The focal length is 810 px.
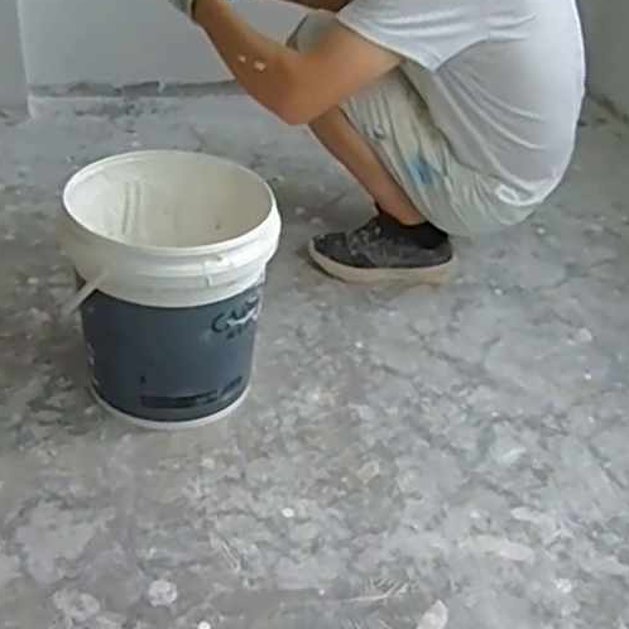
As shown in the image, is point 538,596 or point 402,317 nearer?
point 538,596

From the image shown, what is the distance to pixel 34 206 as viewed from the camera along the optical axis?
5.692 ft

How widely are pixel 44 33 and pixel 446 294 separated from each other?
130.6 centimetres

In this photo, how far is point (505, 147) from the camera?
4.650 ft

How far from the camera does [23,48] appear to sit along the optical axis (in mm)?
2158

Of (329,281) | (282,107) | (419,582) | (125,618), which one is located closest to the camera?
(125,618)

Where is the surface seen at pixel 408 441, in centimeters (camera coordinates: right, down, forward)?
(14.7, 20.3, 127.6)

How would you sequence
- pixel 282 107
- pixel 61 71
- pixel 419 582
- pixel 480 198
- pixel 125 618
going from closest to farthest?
pixel 125 618 → pixel 419 582 → pixel 282 107 → pixel 480 198 → pixel 61 71

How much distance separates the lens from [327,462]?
121.7cm

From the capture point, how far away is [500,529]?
114.6 cm

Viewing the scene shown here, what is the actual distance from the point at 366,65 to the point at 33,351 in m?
0.707

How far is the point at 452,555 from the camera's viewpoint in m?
1.097

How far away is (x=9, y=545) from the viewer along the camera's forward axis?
1.023 m

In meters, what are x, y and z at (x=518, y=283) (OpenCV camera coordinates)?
(0.421, -0.060, 1.711)

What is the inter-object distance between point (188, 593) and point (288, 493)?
8.71 inches

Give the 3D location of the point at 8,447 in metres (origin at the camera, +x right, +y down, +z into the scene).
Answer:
(-0.452, 0.198, 1.168)

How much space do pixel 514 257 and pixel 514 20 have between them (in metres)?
0.638

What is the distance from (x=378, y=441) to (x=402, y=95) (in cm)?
59.8

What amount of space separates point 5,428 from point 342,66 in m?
0.737

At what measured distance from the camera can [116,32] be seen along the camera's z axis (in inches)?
86.79

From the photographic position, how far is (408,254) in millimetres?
1626

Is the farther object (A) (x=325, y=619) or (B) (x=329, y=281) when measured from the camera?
(B) (x=329, y=281)
